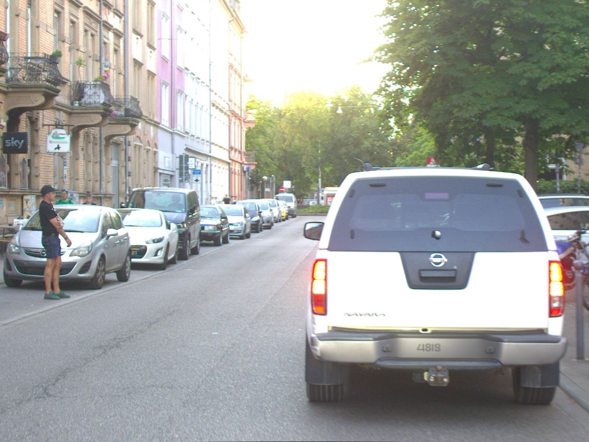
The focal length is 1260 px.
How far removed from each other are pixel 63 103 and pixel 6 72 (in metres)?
6.01

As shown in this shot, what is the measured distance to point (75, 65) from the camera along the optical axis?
4102 cm

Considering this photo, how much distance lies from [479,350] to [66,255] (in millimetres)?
12319

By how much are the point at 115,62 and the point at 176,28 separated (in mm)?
21806

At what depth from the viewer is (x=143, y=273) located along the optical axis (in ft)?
87.1

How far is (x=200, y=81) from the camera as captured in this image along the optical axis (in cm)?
7261

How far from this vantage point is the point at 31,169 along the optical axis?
35291 millimetres

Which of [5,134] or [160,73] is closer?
[5,134]

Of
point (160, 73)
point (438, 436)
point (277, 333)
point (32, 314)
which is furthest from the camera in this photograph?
point (160, 73)

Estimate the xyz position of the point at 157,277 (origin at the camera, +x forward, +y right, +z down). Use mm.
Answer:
(25488, -2762, 1132)

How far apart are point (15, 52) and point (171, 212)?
5.28 meters

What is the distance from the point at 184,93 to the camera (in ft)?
215

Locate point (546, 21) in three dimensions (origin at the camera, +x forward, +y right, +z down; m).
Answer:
(29.25, 5.84, -4.58)

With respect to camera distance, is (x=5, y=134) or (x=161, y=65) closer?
(x=5, y=134)

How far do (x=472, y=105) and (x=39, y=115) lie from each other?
1279cm

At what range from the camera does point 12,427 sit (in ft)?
28.0

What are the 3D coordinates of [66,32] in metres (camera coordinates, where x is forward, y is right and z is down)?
(39.77, -7.20, -5.90)

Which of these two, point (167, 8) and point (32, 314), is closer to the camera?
point (32, 314)

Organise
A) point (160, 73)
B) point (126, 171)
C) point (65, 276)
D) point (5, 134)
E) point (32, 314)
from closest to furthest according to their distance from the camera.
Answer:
1. point (32, 314)
2. point (65, 276)
3. point (5, 134)
4. point (126, 171)
5. point (160, 73)

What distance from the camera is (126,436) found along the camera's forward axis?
822 cm

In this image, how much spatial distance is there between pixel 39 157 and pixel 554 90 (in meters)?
16.6

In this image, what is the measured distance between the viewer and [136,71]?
51.9m

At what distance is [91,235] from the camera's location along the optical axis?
22.1 metres
